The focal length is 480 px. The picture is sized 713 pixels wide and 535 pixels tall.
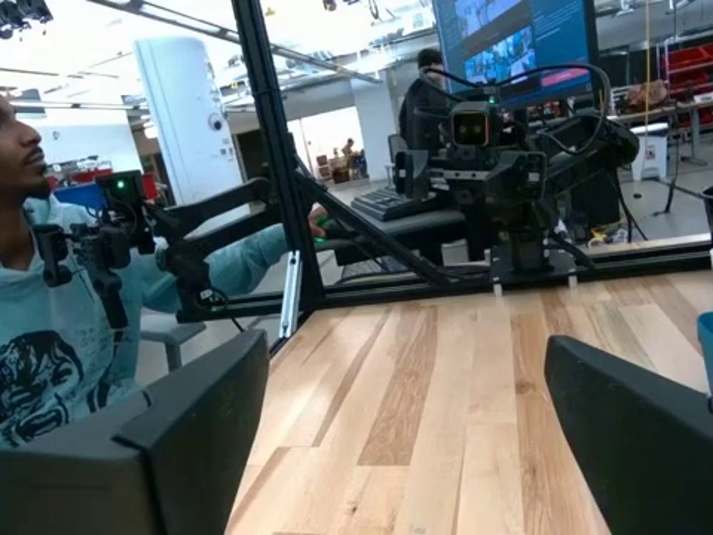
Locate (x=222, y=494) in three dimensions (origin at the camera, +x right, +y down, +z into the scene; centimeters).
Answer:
(-2.3, 3.9, 8.3)

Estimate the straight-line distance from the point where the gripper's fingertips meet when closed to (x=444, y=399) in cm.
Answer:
39.8

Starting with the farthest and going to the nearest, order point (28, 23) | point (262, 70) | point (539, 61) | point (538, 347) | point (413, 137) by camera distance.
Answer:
point (28, 23) > point (539, 61) > point (262, 70) > point (413, 137) > point (538, 347)

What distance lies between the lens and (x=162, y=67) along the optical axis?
3.40m

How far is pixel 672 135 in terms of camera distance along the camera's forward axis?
4.25 meters

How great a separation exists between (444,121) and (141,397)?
0.61 meters

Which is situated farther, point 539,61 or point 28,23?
point 28,23

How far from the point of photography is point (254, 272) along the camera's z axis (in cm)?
92.8

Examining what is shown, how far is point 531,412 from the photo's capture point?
1.421 ft

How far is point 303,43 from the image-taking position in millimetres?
4495

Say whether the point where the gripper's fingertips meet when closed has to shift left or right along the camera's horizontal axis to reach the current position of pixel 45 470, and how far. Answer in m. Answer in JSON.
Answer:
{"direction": "left", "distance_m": 0.040}

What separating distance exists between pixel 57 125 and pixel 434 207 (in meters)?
4.42

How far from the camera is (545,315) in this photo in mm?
624

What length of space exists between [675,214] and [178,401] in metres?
4.28

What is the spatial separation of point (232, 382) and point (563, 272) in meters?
0.69

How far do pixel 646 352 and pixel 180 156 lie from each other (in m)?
3.51

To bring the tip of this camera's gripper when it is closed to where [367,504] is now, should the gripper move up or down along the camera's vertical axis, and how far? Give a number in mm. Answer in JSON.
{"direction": "down", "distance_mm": 159}

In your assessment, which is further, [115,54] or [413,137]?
[115,54]

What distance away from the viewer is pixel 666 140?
4.17 metres

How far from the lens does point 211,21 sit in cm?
410.5

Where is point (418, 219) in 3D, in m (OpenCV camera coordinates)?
(0.139, -0.109, 1.095)

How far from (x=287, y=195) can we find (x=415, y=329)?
0.982 feet

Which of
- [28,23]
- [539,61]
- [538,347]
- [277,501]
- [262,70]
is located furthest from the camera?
[28,23]

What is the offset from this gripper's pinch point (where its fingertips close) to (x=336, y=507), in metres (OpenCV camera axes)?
(-0.027, 0.163, 0.258)

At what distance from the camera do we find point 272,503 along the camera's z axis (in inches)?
15.17

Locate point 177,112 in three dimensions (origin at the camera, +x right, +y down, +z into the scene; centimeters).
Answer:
(-126.3, -109.7, 344.8)
